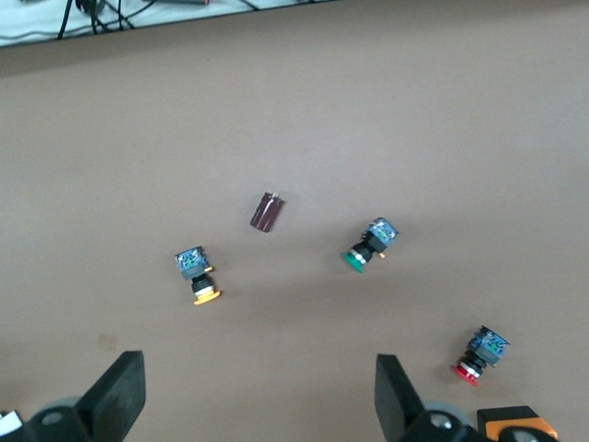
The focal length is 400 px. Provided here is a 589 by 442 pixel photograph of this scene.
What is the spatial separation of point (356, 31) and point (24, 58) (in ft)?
1.611

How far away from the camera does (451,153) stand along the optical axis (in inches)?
21.84

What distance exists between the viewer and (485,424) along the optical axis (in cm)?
55.5

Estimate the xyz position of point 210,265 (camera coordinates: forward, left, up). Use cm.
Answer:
(57.5, 12.4, -6.5)

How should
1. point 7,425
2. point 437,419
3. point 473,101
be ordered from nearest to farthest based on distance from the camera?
point 437,419 < point 473,101 < point 7,425

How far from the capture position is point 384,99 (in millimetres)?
554

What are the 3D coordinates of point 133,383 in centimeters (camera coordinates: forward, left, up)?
(14.0, 5.8, -5.8)

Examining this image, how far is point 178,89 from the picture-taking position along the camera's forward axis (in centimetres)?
56.7

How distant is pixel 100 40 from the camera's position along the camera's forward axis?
56.8 centimetres

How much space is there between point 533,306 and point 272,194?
408mm

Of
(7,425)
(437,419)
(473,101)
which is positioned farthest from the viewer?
(7,425)

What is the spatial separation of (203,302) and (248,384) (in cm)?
14.0

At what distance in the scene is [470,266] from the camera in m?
0.564

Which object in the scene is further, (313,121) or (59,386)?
(59,386)

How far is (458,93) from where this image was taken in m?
0.549

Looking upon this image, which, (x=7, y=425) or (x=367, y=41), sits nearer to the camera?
(x=367, y=41)

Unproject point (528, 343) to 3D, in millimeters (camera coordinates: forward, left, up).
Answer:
(568, -337, -177)

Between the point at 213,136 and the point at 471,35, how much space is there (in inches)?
15.31

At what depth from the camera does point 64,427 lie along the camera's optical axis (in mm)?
102

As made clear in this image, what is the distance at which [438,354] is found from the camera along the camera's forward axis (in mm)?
575

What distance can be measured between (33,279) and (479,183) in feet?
2.236

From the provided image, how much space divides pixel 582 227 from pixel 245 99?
50.9cm

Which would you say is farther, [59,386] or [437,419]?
[59,386]
